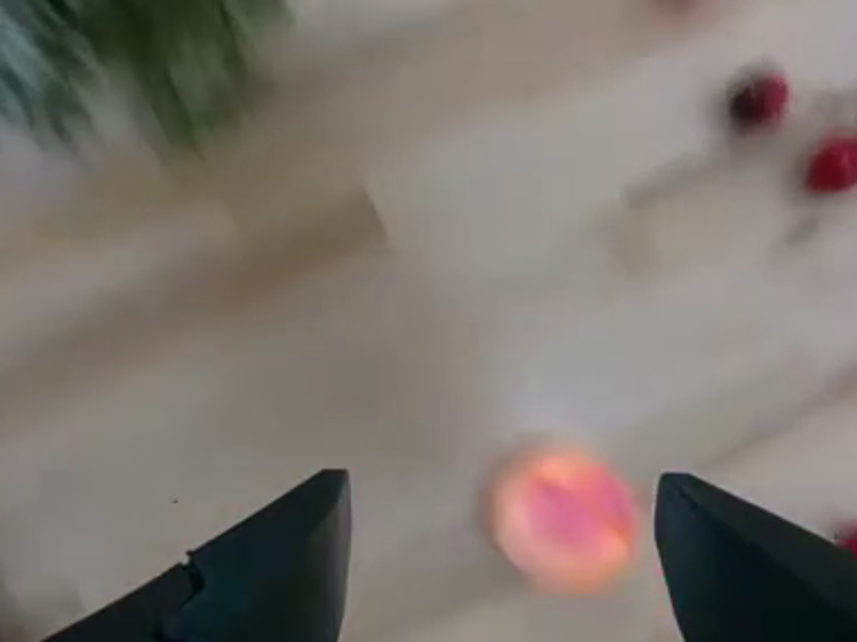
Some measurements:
[request] If you want to line up with the ball, is it a left or a right move?
[reply] right
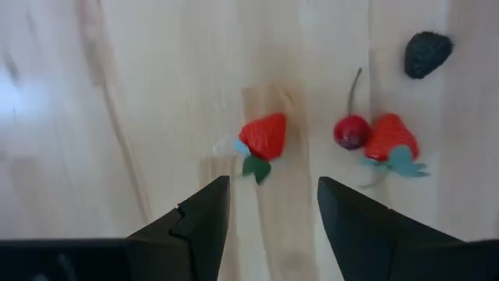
[request] If you want to line up with the dark berry, is it a left or a right move?
[reply] right
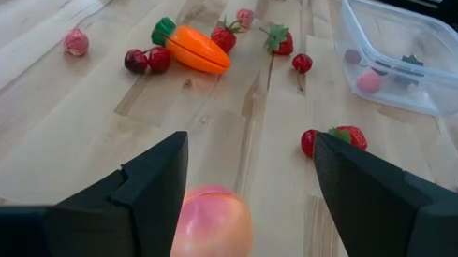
[request] If you want to line up with the orange carrot at (195,49), is it a left or a right move?
[reply] left
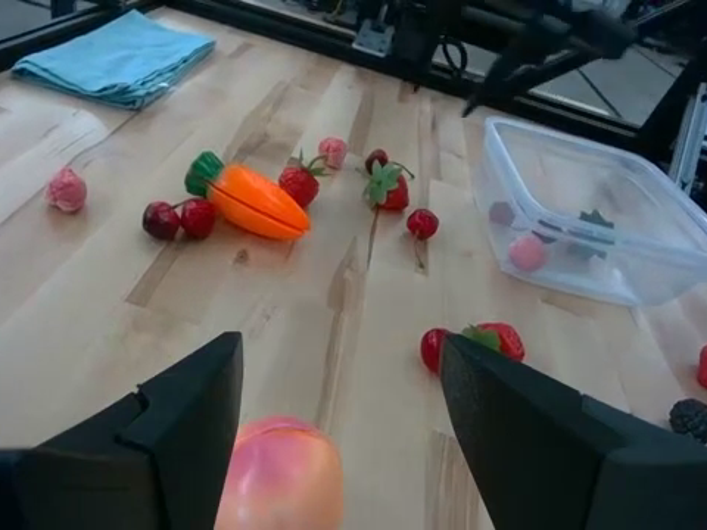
[request] If you want to line up with the pink-orange ball at (279,471), is it a left or a right move?
[reply] left
